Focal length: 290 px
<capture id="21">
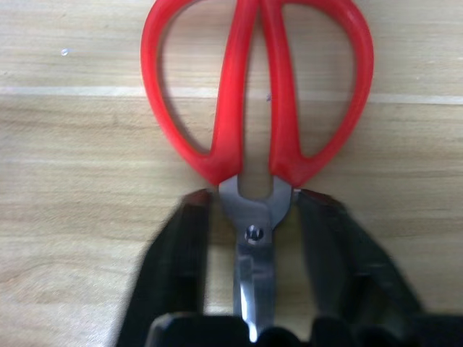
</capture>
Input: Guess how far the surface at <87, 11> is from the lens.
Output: Approximately 13.0 cm
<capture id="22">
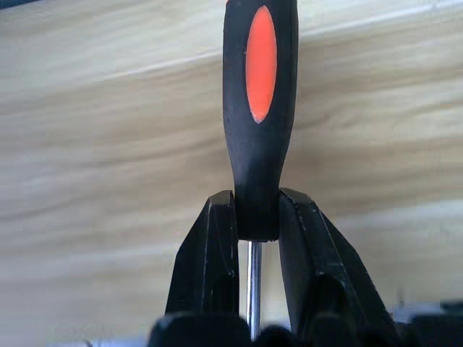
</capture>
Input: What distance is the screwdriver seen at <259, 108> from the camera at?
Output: Approximately 8.9 cm
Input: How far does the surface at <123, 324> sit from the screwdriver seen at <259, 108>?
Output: Approximately 17.5 cm
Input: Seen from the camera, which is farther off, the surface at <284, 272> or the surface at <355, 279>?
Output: The surface at <284, 272>
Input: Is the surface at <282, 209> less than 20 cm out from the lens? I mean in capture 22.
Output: Yes
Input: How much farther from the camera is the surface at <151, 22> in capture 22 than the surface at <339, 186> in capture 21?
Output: 13.4 cm
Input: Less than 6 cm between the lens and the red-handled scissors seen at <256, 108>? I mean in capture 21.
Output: No
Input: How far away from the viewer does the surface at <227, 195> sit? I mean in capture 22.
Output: Approximately 9.6 cm
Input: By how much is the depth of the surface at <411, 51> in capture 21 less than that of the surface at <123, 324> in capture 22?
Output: 6.0 cm
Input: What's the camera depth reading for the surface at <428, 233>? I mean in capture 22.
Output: Approximately 16.8 cm
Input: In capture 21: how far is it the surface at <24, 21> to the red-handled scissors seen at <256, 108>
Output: Approximately 11.5 cm
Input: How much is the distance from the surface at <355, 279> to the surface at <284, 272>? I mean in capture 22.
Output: Approximately 2.7 cm
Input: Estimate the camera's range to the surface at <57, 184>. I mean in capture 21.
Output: Approximately 11.5 cm
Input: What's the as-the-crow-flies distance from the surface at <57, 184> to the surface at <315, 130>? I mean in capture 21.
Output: Approximately 10.8 cm
